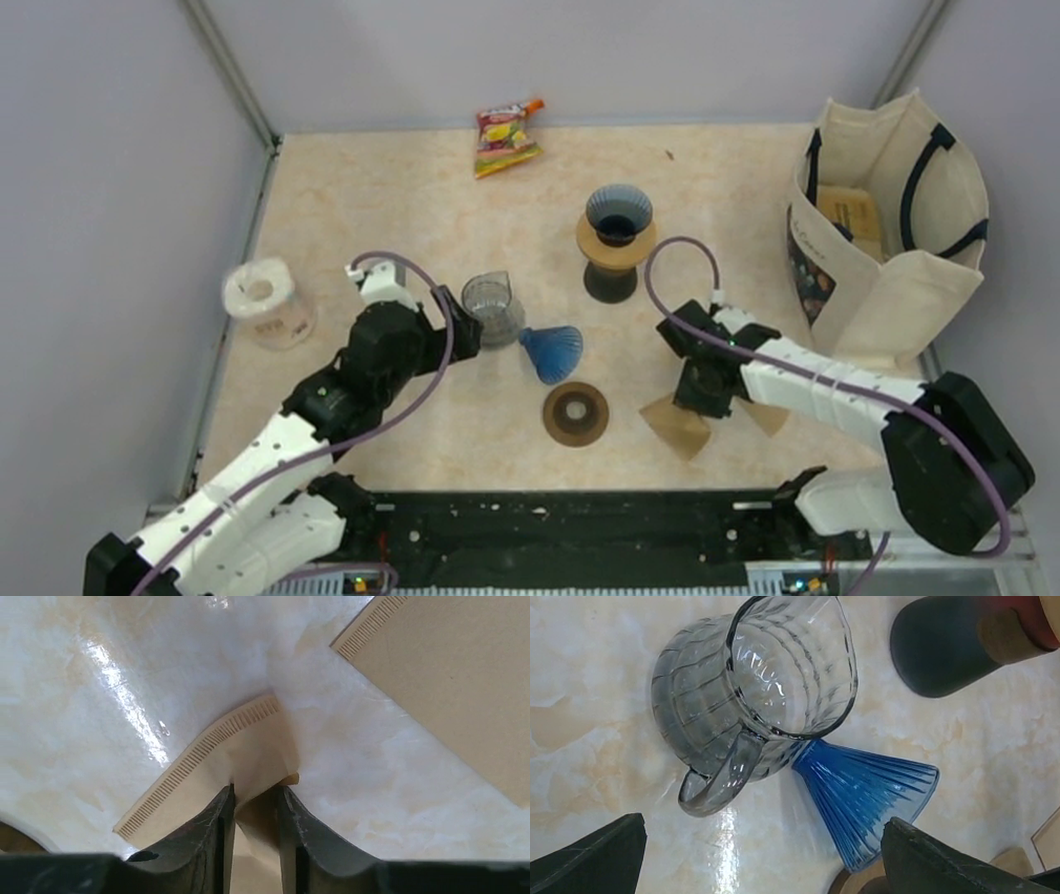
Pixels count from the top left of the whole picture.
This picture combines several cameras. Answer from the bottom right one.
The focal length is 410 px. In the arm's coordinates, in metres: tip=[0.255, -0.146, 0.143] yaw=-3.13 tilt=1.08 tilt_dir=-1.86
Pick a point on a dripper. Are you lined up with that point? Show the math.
Dripper: pixel (863, 798)
Going straight down, the gripper lands at: (667, 828)
Gap right in the image ~ 0.122 m
Gap up in the image ~ 0.021 m
Image right, in the arm's axes = (cos(yaw), sin(yaw)) = (cos(-3.13), sin(-3.13)) = (-1.000, -0.012)
Image up, in the arm's axes = (-sin(yaw), cos(yaw)) = (0.012, -1.000)
Move = gap right * image right + gap up * image up = 0.122 * (-1.000, -0.012) + 0.021 * (0.012, -1.000) = (-0.122, -0.022) m
New position = tip + move = (0.255, -0.146) + (-0.122, -0.022) = (0.133, -0.168) m
Length of the move = sqrt((-0.122)**2 + (-0.022)**2) = 0.124 m
Lined up (within 0.02 m)? 0.124 >= 0.02, so no
